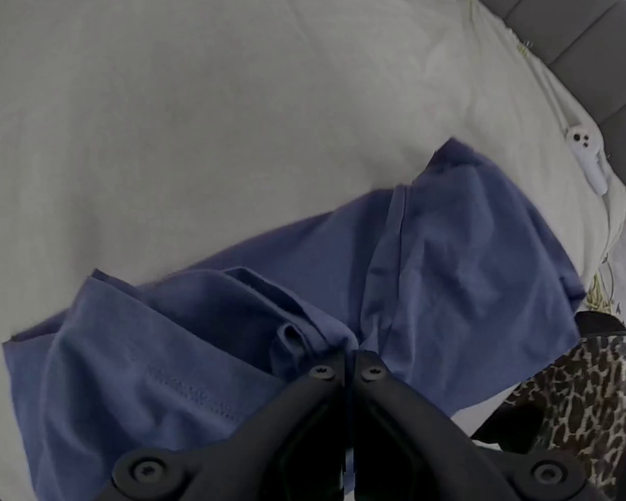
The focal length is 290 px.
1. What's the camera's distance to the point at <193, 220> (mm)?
176 mm
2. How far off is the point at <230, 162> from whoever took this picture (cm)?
19.4 cm
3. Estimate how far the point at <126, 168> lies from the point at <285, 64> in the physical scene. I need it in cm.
17.0 cm
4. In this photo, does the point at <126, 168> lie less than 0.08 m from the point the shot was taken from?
no
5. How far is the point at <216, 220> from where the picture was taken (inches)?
7.1 in
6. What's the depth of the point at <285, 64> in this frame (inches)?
9.3 in
